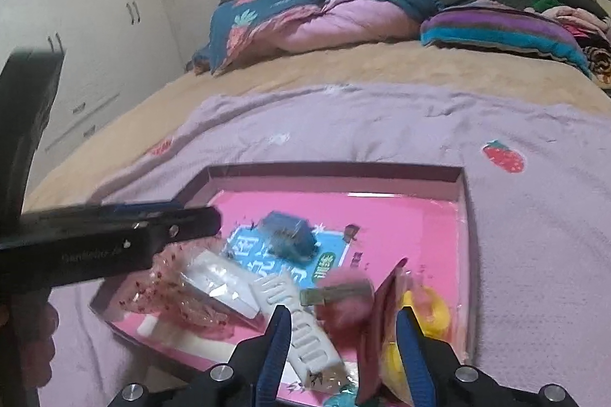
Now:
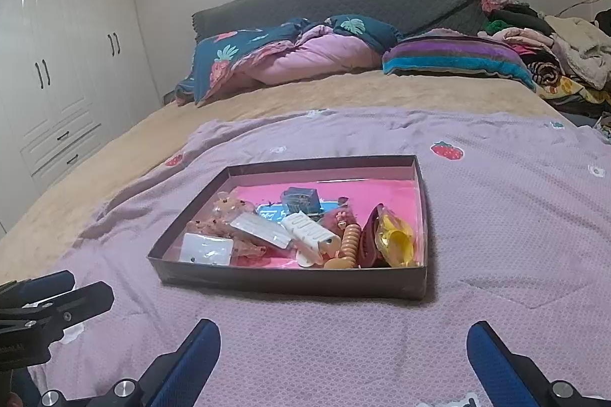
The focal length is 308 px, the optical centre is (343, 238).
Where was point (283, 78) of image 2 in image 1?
[308, 46]
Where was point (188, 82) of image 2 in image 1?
[206, 50]
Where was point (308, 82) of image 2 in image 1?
[335, 51]
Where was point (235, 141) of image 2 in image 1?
[234, 123]
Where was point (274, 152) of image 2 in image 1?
[273, 142]
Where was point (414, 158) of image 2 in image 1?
[460, 171]
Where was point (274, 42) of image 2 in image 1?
[298, 7]
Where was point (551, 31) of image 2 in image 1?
[605, 15]
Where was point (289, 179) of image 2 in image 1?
[285, 186]
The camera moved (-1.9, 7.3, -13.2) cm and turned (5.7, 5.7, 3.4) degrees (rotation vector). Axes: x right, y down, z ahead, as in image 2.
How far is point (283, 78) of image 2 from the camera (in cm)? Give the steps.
In image 1: (308, 46)
Lens distortion: too large to triangulate
Depth ≈ 122.6 cm
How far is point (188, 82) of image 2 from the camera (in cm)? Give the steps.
In image 1: (206, 50)
Lens distortion: too large to triangulate
Depth ≈ 134.0 cm
